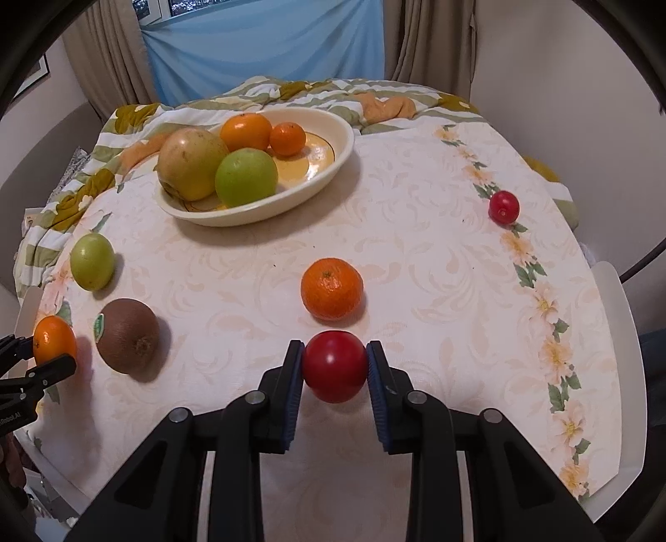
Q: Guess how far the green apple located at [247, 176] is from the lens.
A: 17.0 centimeters.
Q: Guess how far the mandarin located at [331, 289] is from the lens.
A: 13.7 centimeters.
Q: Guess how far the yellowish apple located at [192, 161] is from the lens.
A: 16.6 centimeters.
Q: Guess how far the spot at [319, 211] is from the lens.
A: 20.4 centimeters.
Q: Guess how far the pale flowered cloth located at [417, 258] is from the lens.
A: 17.7 centimeters.
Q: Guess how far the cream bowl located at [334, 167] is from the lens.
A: 18.0 centimeters.
